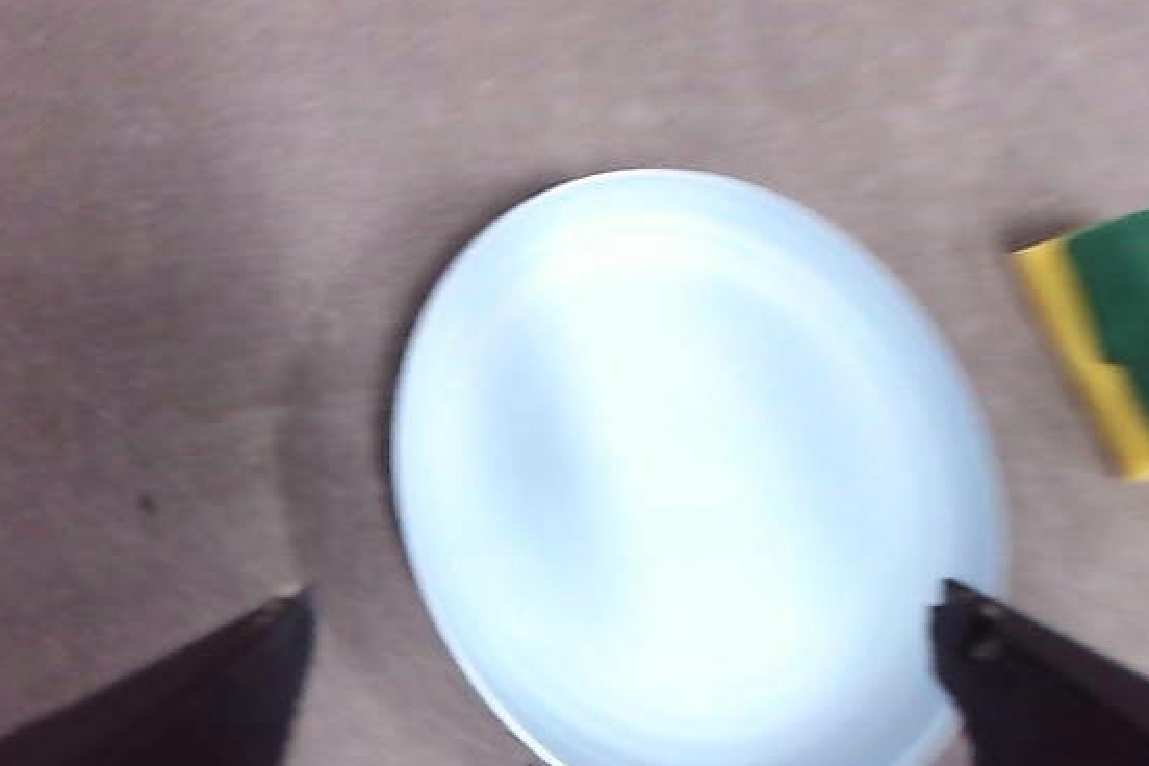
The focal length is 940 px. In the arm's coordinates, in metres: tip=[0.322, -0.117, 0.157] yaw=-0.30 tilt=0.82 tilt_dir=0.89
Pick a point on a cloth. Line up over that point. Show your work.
Cloth: pixel (1145, 342)
Where the gripper would land: (430, 711)
Gap right in the picture ~ 0.257 m
Gap up in the picture ~ 0.141 m
Picture right, in the arm's axes = (cos(yaw), sin(yaw)) = (cos(-0.30), sin(-0.30)) = (0.955, -0.296)
Picture up, in the arm's axes = (-sin(yaw), cos(yaw)) = (0.296, 0.955)
Move = gap right * picture right + gap up * picture up = 0.257 * (0.955, -0.296) + 0.141 * (0.296, 0.955) = (0.287, 0.059) m
Goal = tip + move = (0.322, -0.117) + (0.287, 0.059) = (0.609, -0.058) m
Distance to move = sqrt(0.287**2 + 0.059**2) = 0.293 m
Already lined up (within 0.02 m)? 0.293 >= 0.02, so no
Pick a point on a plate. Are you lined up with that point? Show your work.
Plate: pixel (694, 498)
Where the gripper would land: (430, 711)
Gap right in the picture ~ 0.079 m
Gap up in the picture ~ 0.067 m
Picture right, in the arm's axes = (cos(yaw), sin(yaw)) = (cos(-0.30), sin(-0.30)) = (0.955, -0.296)
Picture up, in the arm's axes = (-sin(yaw), cos(yaw)) = (0.296, 0.955)
Move = gap right * picture right + gap up * picture up = 0.079 * (0.955, -0.296) + 0.067 * (0.296, 0.955) = (0.095, 0.041) m
Goal = tip + move = (0.322, -0.117) + (0.095, 0.041) = (0.417, -0.076) m
Distance to move = sqrt(0.095**2 + 0.041**2) = 0.103 m
Lined up (within 0.02 m)? 0.103 >= 0.02, so no
